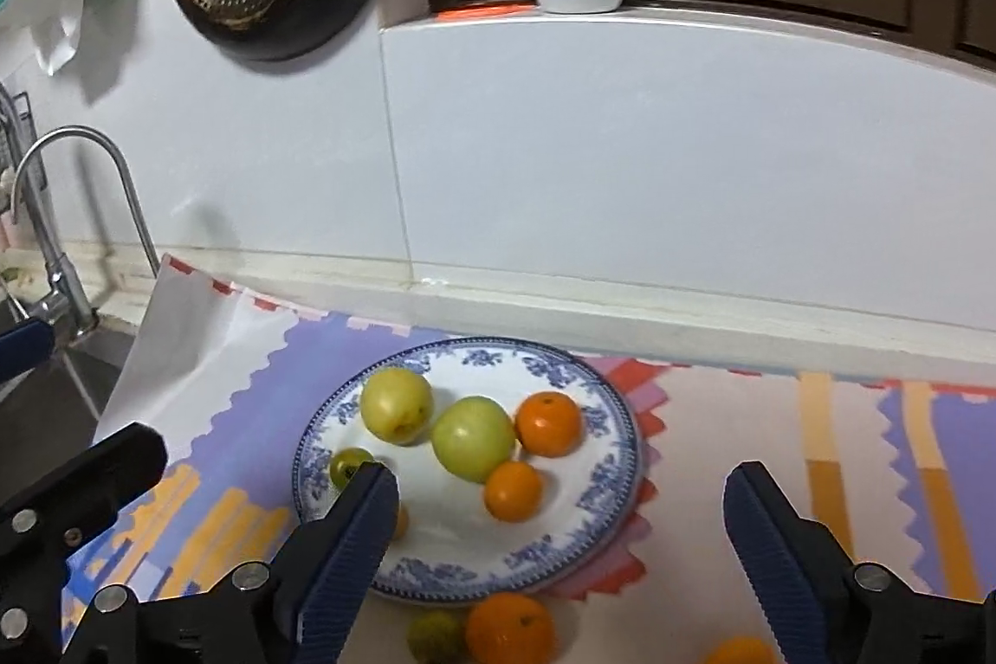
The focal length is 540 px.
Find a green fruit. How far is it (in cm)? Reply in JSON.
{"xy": [474, 435], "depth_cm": 28.8}
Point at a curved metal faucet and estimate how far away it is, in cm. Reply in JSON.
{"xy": [118, 161], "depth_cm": 30.8}
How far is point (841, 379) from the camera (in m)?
0.36
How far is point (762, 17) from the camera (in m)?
0.30
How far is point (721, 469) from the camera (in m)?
0.31
